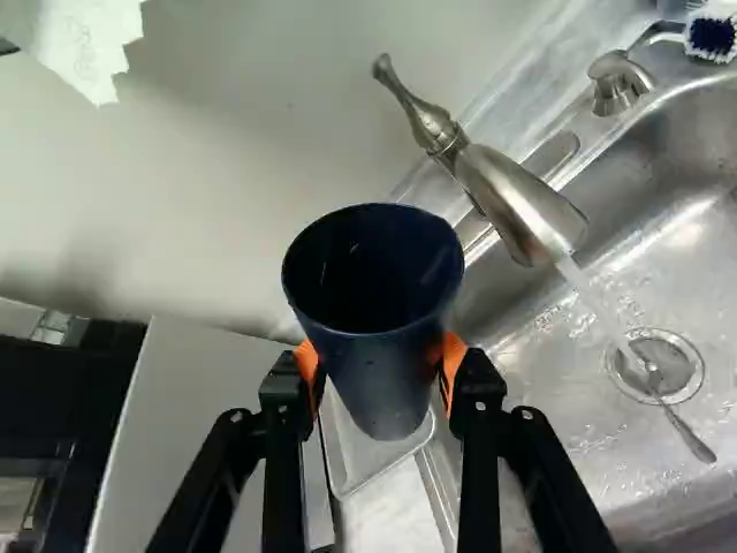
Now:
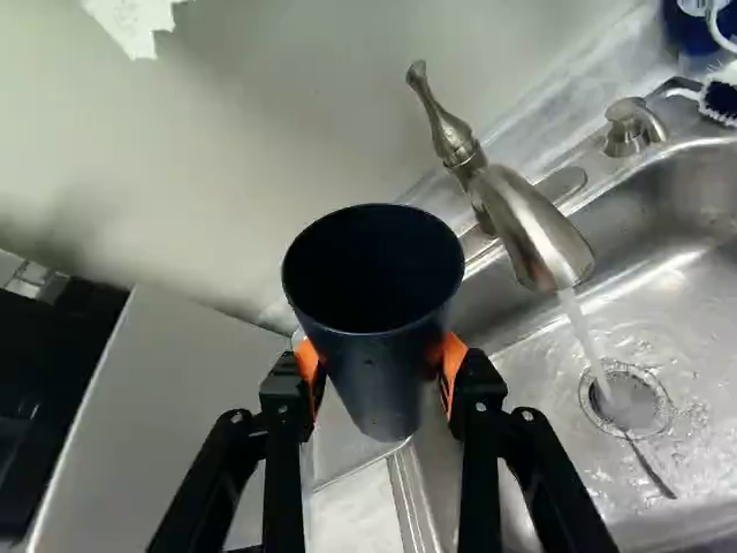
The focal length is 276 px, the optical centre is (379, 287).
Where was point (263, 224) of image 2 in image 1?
[262, 241]
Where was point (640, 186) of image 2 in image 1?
[637, 141]
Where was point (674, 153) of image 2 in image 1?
[666, 102]
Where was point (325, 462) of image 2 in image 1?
[356, 466]
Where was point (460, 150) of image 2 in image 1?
[440, 136]
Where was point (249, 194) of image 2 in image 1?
[244, 214]
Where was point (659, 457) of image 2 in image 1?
[698, 421]
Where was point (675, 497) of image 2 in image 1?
[717, 460]
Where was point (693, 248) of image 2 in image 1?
[705, 196]
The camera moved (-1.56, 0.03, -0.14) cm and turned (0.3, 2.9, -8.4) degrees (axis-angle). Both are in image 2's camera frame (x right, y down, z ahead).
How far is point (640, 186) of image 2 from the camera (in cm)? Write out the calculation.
Match in image 1: (637, 141)
Lens distortion: small
Corrected for the turn = (637, 141) rotated by (-0.3, -2.9, 8.4) degrees = (629, 186)
Shift in x = 629 - 640 = -11 px
Pixels from centre = 629 - 379 = 250 px
Depth = (focal length × move right - pixels from centre × move ahead) / shift = (276 × (-1.56) - 250 × (-0.14)) / (-11) = (-430.56 - (-35)) / (-11) = -395.56 / (-11) = 36.0 cm
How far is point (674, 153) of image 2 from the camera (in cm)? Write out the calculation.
Match in image 1: (666, 102)
Lens distortion: too large to triangulate
Estimated depth ≈ 33.9 cm
